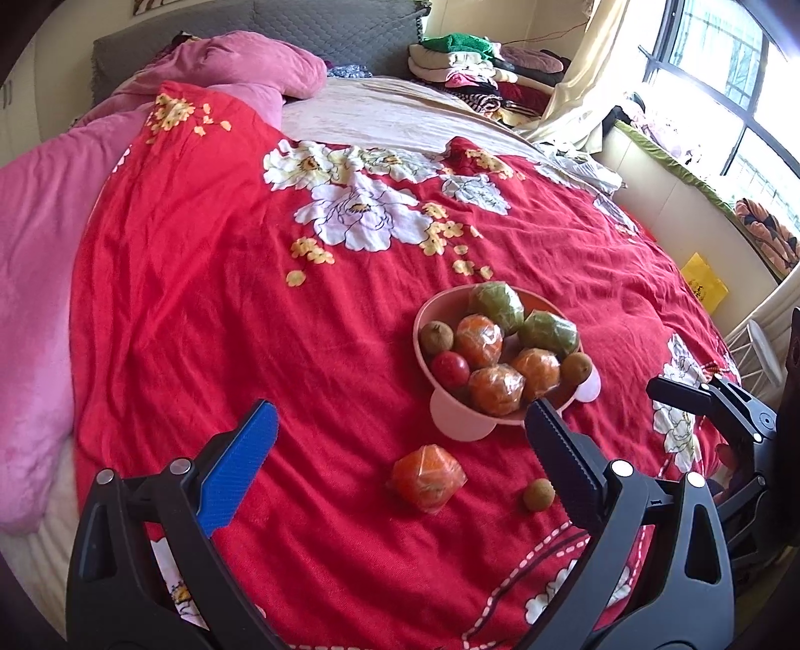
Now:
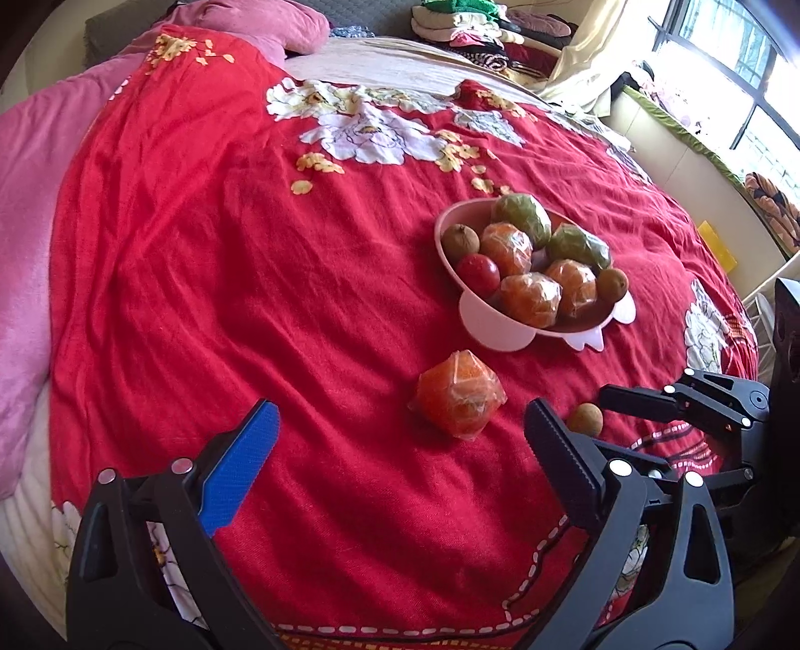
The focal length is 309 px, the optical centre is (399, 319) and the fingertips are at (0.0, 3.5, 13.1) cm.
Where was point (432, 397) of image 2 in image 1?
[404, 482]
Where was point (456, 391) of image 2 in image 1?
[421, 480]
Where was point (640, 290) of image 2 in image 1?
[610, 363]
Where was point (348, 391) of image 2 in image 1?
[337, 473]
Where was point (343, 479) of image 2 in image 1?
[334, 541]
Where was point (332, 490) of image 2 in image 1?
[326, 549]
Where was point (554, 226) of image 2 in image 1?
[527, 312]
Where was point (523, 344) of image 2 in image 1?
[484, 434]
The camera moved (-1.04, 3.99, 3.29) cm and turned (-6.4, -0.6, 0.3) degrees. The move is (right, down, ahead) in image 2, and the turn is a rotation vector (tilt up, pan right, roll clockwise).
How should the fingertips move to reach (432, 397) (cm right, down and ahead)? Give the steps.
In image 1: (404, 482)
Lens distortion: too large to triangulate
Depth by eye ~ 13.3 cm
Right of the camera ~ 1.5 cm
Down from the camera ~ 3.5 cm
Offset = (right, down, depth) - fingertips = (1.5, 3.5, 13.3) - (0.0, 3.5, 13.1) = (1.5, 0.0, 0.2) cm
Between the fingers? yes
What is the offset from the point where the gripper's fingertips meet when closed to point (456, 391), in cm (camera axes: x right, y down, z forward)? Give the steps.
In image 1: (421, 480)
Lens distortion: too large to triangulate
Depth by eye ~ 12.8 cm
Right of the camera = (x - centre x) * depth / focal length = (456 - 399) * 12.8 / 309 = 2.4 cm
Down from the camera = (y - centre y) * depth / focal length = (391 - 319) * 12.8 / 309 = 3.0 cm
Offset = (right, down, depth) - fingertips = (2.4, 3.0, 12.8) - (0.0, 3.5, 13.1) = (2.4, -0.5, -0.3) cm
Between the fingers? maybe
